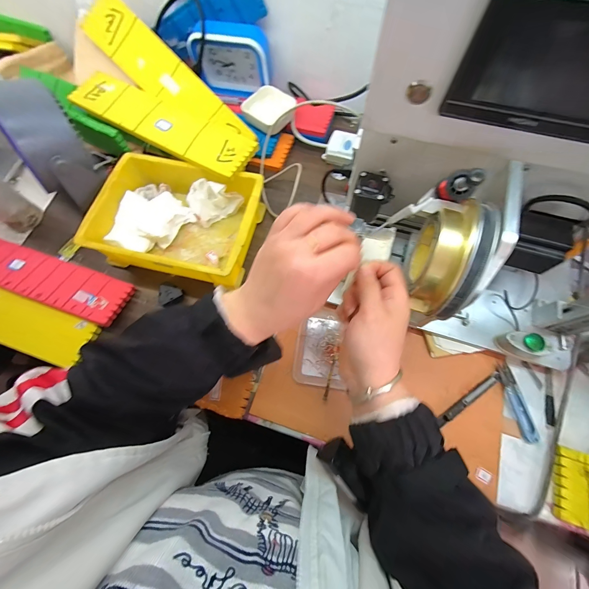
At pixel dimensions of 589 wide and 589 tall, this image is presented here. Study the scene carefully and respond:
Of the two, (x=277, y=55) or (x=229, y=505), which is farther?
(x=277, y=55)

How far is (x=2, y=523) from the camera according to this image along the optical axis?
0.502ft

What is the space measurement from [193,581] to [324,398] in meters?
0.22

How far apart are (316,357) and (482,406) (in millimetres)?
228

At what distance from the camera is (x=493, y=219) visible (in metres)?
0.23

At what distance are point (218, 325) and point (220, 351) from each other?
24 mm

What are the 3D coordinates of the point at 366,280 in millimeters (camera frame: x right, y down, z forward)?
(70, -14, 268)

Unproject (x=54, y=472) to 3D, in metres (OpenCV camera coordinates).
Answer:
(-0.157, 0.117, 0.180)

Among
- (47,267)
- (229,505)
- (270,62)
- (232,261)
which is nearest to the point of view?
(229,505)

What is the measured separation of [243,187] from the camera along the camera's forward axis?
1.456ft

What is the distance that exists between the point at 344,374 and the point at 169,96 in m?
0.55

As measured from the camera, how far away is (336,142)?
1.637 ft

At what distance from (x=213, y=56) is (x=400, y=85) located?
0.44 m

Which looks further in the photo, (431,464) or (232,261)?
(232,261)

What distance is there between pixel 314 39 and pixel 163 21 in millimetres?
274

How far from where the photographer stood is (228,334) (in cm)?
25.4

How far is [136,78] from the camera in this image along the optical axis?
488 mm

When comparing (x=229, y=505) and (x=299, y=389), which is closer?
(x=229, y=505)

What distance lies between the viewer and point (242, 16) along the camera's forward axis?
45.9 centimetres

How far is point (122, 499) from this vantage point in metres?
0.22

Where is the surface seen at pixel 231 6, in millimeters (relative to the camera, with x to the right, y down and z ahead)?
(-104, -472, 451)

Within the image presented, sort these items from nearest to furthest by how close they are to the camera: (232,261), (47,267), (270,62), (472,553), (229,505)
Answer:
(472,553) → (229,505) → (232,261) → (47,267) → (270,62)

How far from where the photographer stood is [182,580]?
182 mm
